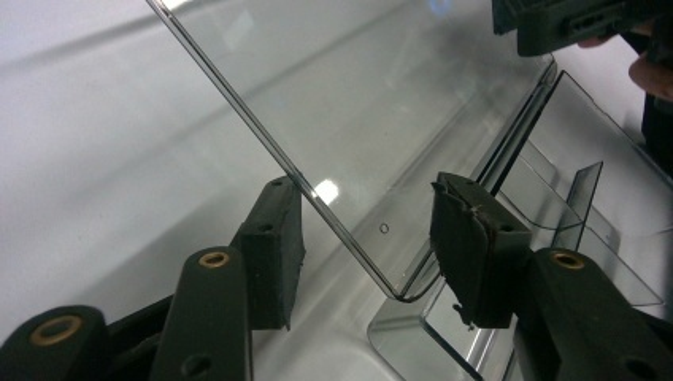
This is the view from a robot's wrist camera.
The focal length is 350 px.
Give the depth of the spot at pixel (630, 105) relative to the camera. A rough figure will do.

32 centimetres.

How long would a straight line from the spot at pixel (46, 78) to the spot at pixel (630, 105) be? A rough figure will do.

44 centimetres.

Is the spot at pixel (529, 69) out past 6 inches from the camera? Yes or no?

Yes.

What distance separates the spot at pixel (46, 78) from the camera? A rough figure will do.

13 centimetres.

